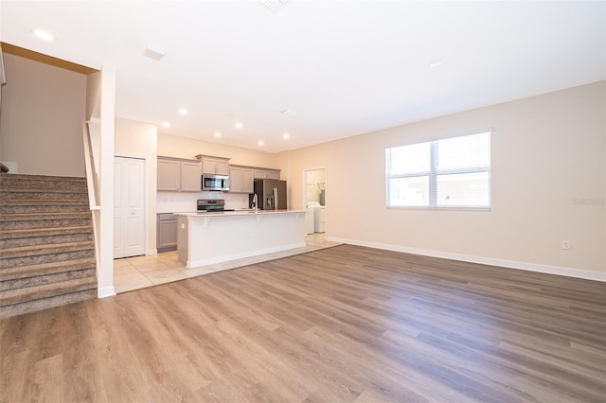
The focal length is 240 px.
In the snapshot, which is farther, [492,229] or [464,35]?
[492,229]

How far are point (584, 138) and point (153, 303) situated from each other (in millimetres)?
6405

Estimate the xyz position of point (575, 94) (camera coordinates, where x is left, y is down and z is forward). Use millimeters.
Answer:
(-4182, -1651, 3695)

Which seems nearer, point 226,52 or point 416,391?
point 416,391

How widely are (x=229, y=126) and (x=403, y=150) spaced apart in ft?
13.5

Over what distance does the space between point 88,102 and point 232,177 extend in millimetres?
3483

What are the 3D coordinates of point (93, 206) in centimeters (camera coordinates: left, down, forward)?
(273, 7, 313)

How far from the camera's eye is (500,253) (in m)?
4.32

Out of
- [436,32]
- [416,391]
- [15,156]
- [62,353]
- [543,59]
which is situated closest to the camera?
[416,391]

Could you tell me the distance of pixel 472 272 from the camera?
3.94 m

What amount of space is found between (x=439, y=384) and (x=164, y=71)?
4.38 meters

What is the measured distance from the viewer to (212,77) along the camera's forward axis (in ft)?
11.1

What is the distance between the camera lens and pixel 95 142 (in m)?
4.24

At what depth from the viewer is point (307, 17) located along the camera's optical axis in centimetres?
227

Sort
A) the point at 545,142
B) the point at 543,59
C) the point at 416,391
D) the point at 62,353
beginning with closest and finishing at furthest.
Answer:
1. the point at 416,391
2. the point at 62,353
3. the point at 543,59
4. the point at 545,142

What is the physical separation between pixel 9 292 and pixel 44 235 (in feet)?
2.84

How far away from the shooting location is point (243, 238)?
501cm

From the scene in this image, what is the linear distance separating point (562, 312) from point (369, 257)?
281 cm

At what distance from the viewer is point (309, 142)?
727 cm

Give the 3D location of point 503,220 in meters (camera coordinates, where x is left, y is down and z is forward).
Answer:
(-3.57, 0.35, 4.29)

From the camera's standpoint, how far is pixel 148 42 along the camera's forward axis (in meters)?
2.63

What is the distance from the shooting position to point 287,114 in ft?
16.1

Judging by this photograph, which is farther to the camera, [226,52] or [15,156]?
[15,156]
